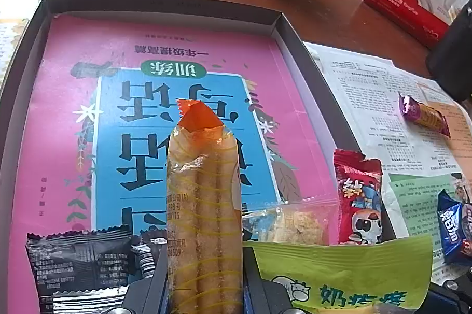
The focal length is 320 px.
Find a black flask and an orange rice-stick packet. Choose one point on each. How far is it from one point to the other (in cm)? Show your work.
Black flask: pixel (448, 60), depth ≈ 36.5 cm
Orange rice-stick packet: pixel (204, 172), depth ≈ 9.7 cm
Difference in the image plane ≈ 40.2 cm
Depth difference = 36.5 - 9.7 = 26.8 cm
Distance = sqrt(difference in the image plane^2 + depth difference^2) = sqrt(40.2^2 + 26.8^2) = 48.3 cm
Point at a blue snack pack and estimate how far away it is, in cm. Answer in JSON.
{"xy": [463, 233], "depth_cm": 21.4}
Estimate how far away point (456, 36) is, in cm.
33.9
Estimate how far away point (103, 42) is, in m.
0.233
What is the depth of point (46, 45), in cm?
21.4
